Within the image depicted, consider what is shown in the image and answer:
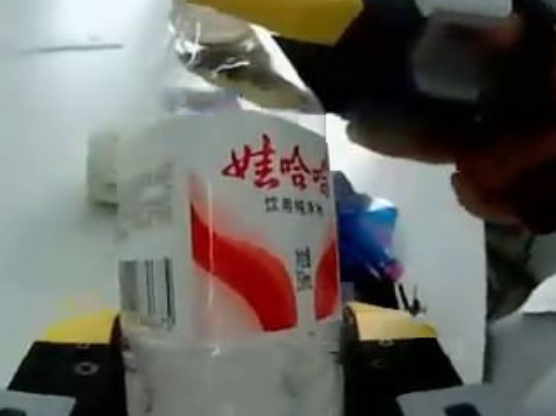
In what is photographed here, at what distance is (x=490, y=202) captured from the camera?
0.135 m

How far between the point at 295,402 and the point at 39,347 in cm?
6.7

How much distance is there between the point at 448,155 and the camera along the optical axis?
13.6 centimetres

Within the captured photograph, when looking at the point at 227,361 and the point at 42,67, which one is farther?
the point at 42,67

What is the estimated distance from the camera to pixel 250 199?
0.256 feet

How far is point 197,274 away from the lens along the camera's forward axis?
2.96 inches

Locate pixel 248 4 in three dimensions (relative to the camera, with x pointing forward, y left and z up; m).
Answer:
(0.084, 0.006, 0.052)

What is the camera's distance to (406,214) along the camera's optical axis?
15.76 inches

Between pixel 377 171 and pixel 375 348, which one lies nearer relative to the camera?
pixel 375 348

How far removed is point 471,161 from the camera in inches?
5.19

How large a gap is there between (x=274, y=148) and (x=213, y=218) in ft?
0.068

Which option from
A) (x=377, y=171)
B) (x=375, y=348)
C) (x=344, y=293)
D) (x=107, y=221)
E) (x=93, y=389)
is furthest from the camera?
(x=377, y=171)

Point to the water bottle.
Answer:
(230, 300)

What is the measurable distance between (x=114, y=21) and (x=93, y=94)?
13.28 inches

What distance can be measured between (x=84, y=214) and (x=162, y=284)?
0.162m

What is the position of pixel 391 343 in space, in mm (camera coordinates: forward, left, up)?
(90, -31, -36)

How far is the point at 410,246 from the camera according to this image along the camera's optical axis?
347mm

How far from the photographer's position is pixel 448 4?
0.272 ft
